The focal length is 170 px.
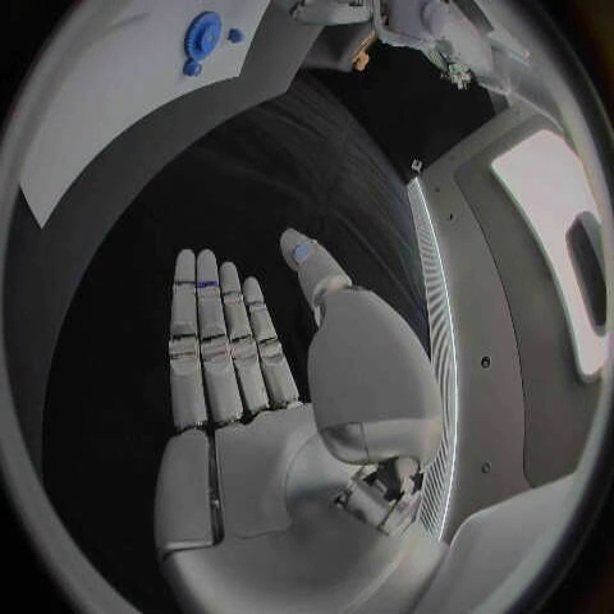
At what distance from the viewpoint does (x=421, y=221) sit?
1.892 m

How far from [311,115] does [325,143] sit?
0.940 feet

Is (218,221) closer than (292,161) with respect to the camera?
Yes

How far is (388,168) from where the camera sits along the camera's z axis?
1.823 metres

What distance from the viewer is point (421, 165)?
193.6cm

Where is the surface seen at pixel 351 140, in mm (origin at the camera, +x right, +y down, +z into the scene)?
(498, -1345, 1390)

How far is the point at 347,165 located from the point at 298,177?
61.8 cm

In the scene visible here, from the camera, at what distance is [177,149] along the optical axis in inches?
8.36

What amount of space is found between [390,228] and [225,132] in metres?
1.398

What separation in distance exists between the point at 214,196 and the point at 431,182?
2.879 metres

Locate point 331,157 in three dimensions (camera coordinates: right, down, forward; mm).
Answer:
(226, -890, 1098)

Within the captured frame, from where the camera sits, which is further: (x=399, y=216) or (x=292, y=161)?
(x=399, y=216)

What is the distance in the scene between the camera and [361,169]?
1330 millimetres

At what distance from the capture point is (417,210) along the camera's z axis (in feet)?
6.442

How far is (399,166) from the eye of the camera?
2065 mm

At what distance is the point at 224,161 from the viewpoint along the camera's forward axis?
1.998ft

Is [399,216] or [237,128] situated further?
[399,216]

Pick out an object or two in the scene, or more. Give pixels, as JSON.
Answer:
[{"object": "blue gear", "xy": [202, 35]}]
